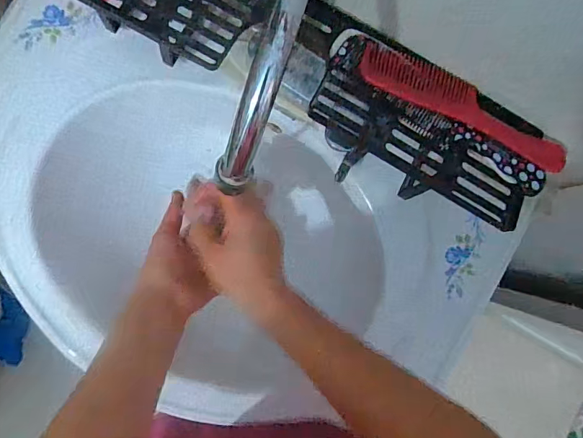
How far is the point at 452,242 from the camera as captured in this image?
20.04 inches

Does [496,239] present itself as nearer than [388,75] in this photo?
No

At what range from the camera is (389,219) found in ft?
1.669

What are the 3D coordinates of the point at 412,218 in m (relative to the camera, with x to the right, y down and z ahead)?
(0.137, -0.002, 0.508)

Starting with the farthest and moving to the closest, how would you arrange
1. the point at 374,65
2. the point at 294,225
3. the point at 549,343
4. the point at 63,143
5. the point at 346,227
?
the point at 549,343, the point at 294,225, the point at 346,227, the point at 63,143, the point at 374,65

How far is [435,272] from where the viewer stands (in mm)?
511

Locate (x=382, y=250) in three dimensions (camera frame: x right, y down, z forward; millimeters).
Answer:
(103, 35, 511)

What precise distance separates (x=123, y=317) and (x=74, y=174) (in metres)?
0.183

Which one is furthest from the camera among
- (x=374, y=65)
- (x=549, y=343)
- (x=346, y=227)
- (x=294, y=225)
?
(x=549, y=343)

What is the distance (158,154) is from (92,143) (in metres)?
0.068

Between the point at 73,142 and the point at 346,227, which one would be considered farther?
the point at 346,227

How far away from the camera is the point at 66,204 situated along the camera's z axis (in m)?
0.486

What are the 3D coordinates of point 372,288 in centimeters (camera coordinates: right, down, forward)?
(9.3, 7.7, 51.6)

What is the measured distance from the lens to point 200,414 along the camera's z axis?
19.28 inches

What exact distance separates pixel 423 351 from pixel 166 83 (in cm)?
40.8

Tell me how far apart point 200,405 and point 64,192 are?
0.269 meters

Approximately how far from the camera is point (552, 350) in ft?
4.358

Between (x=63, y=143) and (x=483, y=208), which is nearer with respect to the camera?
(x=483, y=208)

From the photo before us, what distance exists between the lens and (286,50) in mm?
232

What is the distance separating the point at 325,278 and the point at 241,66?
0.271m

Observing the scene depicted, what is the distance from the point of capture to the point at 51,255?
0.483 metres

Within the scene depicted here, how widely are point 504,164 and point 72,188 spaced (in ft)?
1.427

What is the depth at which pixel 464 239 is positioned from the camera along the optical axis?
20.06 inches
